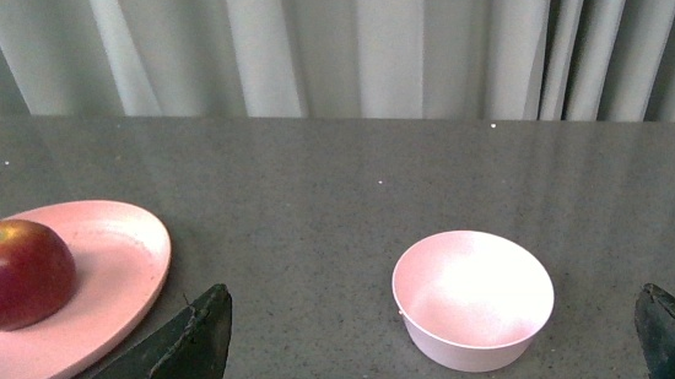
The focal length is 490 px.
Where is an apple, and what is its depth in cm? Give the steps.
Position in the image: (37, 261)
Endpoints: (38, 223), (38, 321)
Size in the image = 321 - 223 = 98 px
Physical size: about 7.8 cm
Depth = focal length * physical size / size in the image = 490 * 7.8 / 98 = 39.0 cm
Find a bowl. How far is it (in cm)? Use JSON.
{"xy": [473, 293], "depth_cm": 42.9}
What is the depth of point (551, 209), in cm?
53.7
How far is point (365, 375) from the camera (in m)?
0.359
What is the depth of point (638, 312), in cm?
10.1
